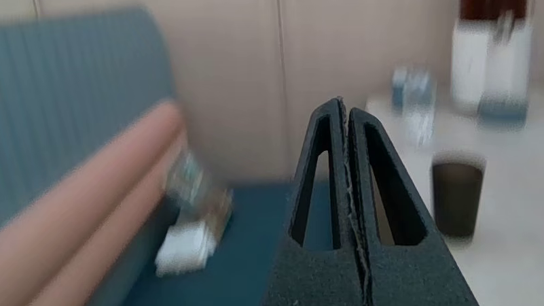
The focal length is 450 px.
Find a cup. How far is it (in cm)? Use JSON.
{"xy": [458, 197], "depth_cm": 63.2}
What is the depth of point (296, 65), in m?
1.524
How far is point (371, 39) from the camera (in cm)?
148.9
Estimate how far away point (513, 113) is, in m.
1.135
